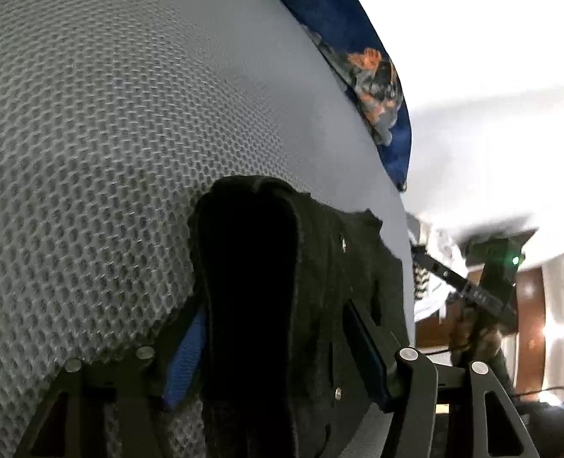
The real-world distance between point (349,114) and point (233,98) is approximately 37 cm.
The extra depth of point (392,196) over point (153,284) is 66 cm.
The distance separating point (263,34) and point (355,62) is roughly 27 cm.
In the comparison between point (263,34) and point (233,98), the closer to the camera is point (233,98).
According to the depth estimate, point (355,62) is 42 cm from the camera.
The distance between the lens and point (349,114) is 48 cm.
